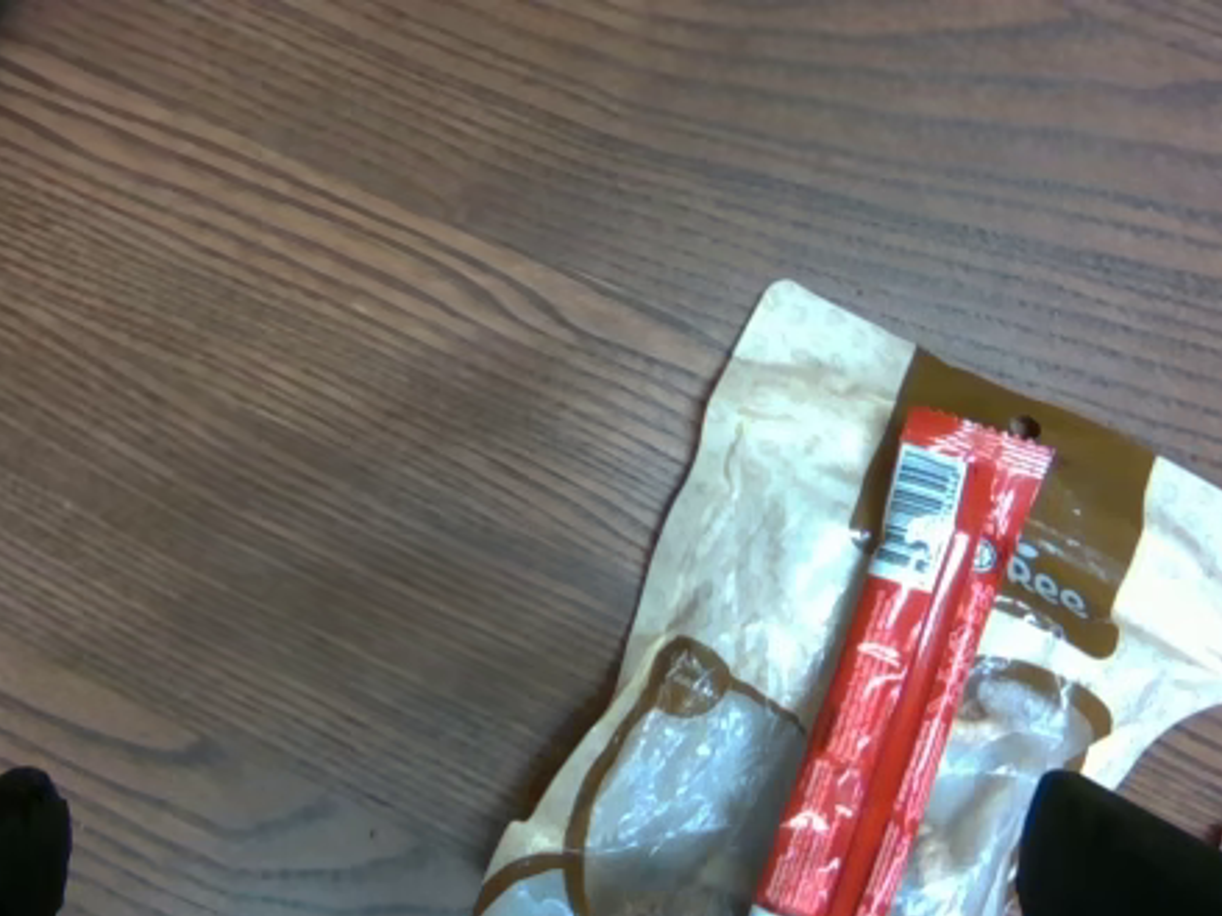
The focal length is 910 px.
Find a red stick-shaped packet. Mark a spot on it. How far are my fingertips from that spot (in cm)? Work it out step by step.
Where the fingertips would meet: pixel (523, 824), depth: about 9.5 cm
Red stick-shaped packet: pixel (970, 471), depth: about 21.2 cm
Forward = object depth - fingertip depth = 21.2 - 9.5 = 11.7 cm
Right of the fingertips: about 10.4 cm
Down from the fingertips: about -4.1 cm
Total distance = sqrt(forward^2 + right^2 + down^2) = sqrt(11.7^2 + 10.4^2 + (-4.1)^2) = 16.2 cm
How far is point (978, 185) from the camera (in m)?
0.249
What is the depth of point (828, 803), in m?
0.211
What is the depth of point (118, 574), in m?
0.261
